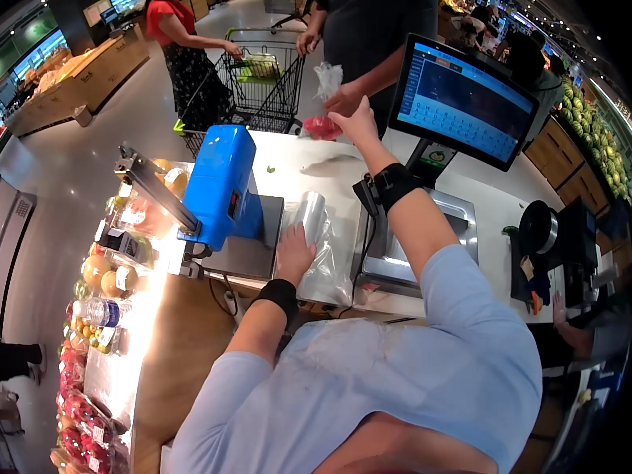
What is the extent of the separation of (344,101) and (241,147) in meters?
0.400

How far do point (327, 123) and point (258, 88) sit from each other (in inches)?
42.45

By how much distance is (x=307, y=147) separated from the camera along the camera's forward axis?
83.5 cm

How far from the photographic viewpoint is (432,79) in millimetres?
1341

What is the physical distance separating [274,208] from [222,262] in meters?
0.217

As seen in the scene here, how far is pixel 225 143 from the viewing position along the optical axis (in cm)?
39.8

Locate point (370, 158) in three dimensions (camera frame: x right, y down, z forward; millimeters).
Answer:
(105, -144, 431)

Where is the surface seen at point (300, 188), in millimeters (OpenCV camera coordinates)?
(-53, -166, 819)

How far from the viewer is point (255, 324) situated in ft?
1.262

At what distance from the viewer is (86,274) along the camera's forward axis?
0.418 m

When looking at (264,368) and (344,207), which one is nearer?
(264,368)

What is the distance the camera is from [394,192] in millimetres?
397

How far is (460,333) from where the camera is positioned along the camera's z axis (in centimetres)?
22.1

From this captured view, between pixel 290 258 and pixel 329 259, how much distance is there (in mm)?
152

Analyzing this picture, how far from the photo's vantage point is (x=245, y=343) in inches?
13.65

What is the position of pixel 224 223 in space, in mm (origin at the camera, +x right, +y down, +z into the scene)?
(-151, -22, 383)

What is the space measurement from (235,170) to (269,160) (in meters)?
0.453

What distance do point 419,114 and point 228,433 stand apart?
2.138 feet

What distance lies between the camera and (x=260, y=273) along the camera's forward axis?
2.051 ft
